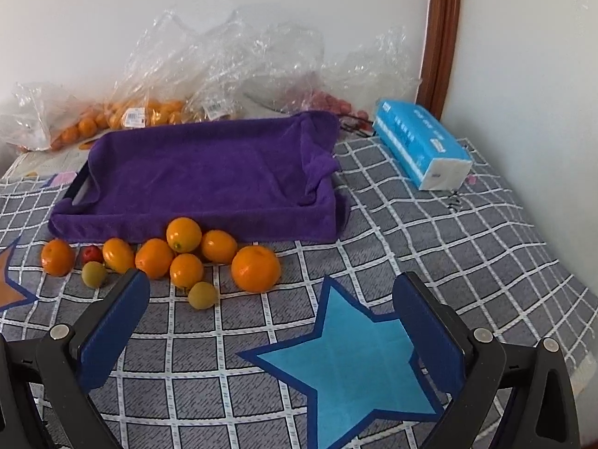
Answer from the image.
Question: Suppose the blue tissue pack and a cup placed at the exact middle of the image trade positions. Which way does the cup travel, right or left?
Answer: right

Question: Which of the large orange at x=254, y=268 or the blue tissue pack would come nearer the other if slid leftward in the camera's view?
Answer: the blue tissue pack

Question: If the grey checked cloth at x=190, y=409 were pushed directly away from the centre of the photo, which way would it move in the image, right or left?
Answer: left

